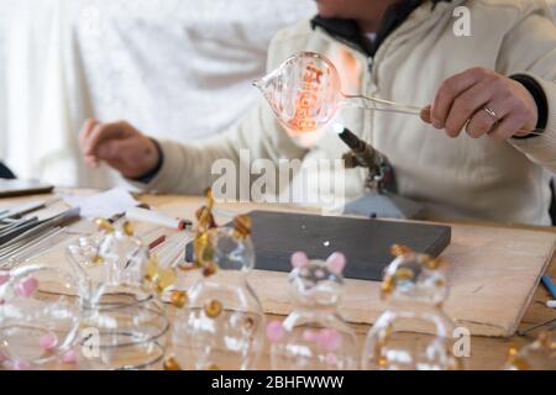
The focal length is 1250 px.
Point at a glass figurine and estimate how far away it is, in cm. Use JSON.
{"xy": [219, 301], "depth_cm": 77.5}
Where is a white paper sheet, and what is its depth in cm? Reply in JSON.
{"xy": [103, 204], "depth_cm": 121.1}
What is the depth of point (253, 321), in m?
0.793
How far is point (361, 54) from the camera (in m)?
1.332
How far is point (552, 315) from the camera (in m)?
0.901
